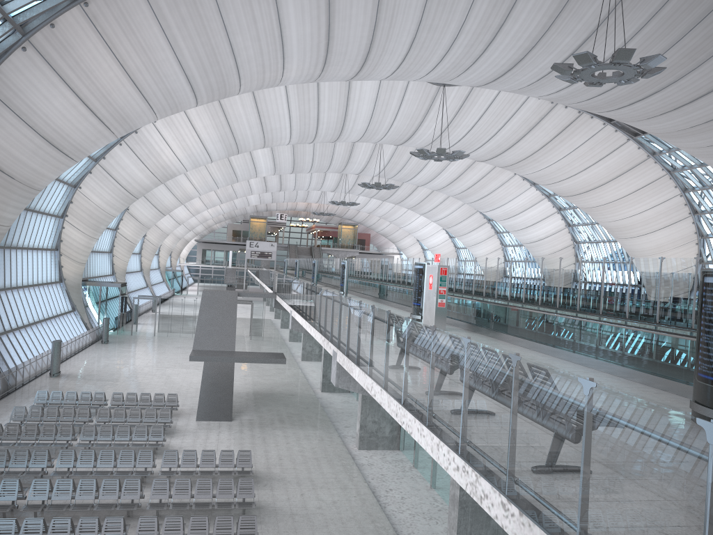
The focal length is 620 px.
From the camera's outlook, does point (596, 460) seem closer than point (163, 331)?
Yes

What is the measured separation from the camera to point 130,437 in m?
20.9

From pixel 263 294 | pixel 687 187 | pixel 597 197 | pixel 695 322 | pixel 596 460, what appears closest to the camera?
pixel 596 460

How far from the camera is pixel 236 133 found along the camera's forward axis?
43773mm

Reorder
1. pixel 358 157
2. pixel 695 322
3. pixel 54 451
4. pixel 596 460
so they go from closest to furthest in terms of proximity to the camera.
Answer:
pixel 596 460
pixel 695 322
pixel 54 451
pixel 358 157

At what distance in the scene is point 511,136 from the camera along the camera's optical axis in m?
46.9

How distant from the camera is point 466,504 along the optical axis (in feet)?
42.1

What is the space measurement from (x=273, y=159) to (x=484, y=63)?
1373 inches

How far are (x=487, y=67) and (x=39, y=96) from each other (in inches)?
802

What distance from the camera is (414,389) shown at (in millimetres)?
6984

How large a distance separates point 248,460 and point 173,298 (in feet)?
118

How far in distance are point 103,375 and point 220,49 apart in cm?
1809

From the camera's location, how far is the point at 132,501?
1599cm

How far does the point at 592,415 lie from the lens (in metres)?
3.57

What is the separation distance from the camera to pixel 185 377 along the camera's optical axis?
33.6 meters

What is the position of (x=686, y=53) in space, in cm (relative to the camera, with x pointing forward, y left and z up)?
(2839, -1519, 981)

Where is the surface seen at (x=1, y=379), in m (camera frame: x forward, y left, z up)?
(26.60, 15.31, -4.81)

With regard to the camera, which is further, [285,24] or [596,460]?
[285,24]

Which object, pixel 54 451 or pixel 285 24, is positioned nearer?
pixel 54 451

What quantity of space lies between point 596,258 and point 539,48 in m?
17.7

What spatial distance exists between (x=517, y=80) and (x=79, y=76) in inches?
835

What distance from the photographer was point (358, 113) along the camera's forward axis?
4440cm

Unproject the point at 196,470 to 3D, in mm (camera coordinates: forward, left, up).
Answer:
(19099, 4943, -6278)
